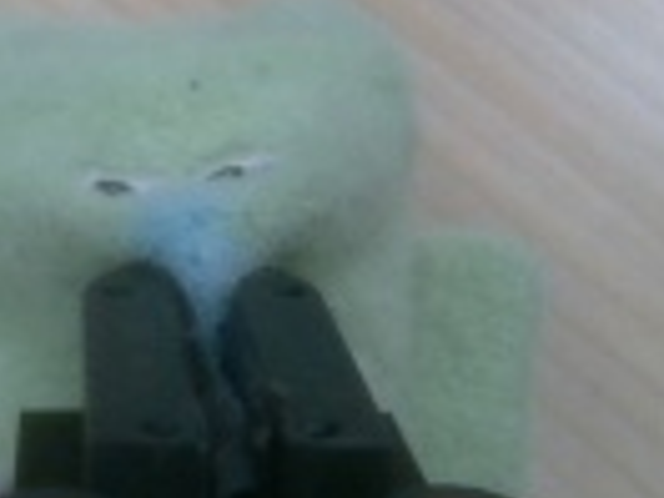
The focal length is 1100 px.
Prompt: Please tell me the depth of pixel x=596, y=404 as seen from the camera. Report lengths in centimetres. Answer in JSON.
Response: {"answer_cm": 18.6}

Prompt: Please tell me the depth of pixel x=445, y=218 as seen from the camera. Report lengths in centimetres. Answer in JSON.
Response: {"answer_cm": 19.8}

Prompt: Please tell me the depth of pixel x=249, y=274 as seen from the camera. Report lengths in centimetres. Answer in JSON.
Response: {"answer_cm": 11.7}

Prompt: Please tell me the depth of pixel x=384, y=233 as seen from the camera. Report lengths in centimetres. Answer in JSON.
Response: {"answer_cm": 16.4}

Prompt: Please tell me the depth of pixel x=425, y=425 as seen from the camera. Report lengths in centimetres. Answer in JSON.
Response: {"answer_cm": 17.1}

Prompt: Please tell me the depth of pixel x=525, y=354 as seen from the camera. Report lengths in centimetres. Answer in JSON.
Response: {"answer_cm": 18.2}

